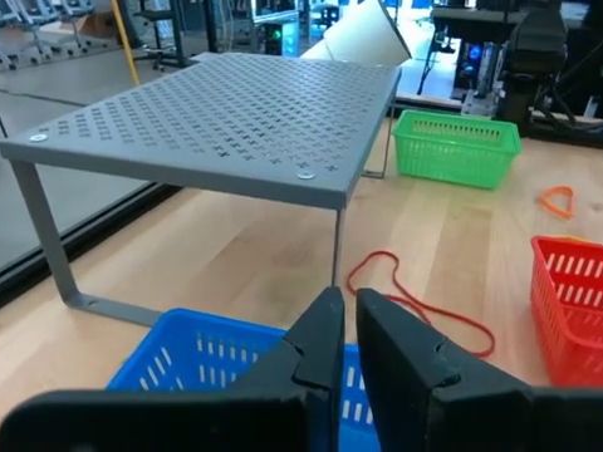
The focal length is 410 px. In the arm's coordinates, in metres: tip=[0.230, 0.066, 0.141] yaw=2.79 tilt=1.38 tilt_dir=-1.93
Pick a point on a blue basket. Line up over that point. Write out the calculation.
Blue basket: at (199, 365)
Where the gripper would land: below the picture
Offset right in the picture ≈ -0.075 m
Offset up in the picture ≈ 0.082 m
Picture right, in the arm's axes = (cos(yaw), sin(yaw)) = (cos(2.79), sin(2.79)) = (-0.939, 0.344)
Picture up, in the arm's axes = (-sin(yaw), cos(yaw)) = (-0.344, -0.939)
Move = offset right × picture right + offset up × picture up = -0.075 × (-0.939, 0.344) + 0.082 × (-0.344, -0.939) = (0.042, -0.103) m
Target = tip + move = (0.230, 0.066) + (0.042, -0.103) = (0.272, -0.037) m
Length of the move = √(0.042² + (-0.103)²) = 0.111 m
Lined up before moving (within 0.02 m)? 0.111 ≥ 0.02, so no
